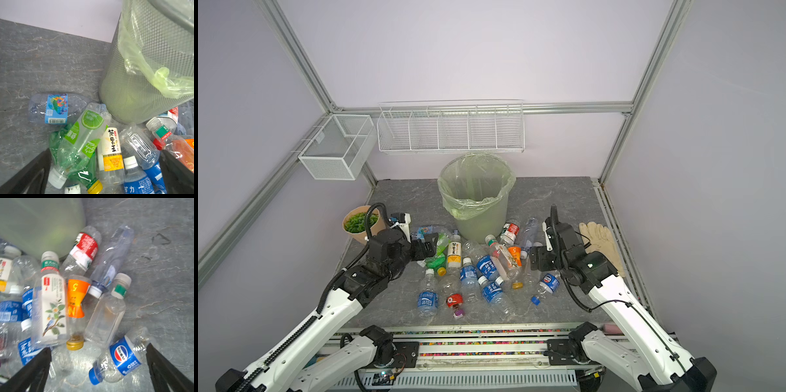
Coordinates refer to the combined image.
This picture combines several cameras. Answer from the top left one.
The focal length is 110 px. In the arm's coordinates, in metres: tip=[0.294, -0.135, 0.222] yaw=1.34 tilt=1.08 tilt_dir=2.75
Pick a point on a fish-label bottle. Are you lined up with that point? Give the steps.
Fish-label bottle: at (56, 109)
Going straight down, the gripper lands at: (79, 167)
Error right in the picture ~ -0.064 m
Error up in the picture ~ 0.109 m
Picture right, in the arm's axes = (cos(yaw), sin(yaw)) = (cos(1.34), sin(1.34)) = (0.229, 0.973)
Picture up, in the arm's axes = (-sin(yaw), cos(yaw)) = (-0.973, 0.229)
Move = error right * picture right + error up * picture up = -0.064 * (0.229, 0.973) + 0.109 * (-0.973, 0.229) = (-0.121, -0.037) m
Target = tip + move = (0.294, -0.135) + (-0.121, -0.037) = (0.173, -0.172) m
Length of the move = sqrt((-0.121)**2 + (-0.037)**2) = 0.127 m
Lined up (within 0.02 m)? 0.127 >= 0.02, so no
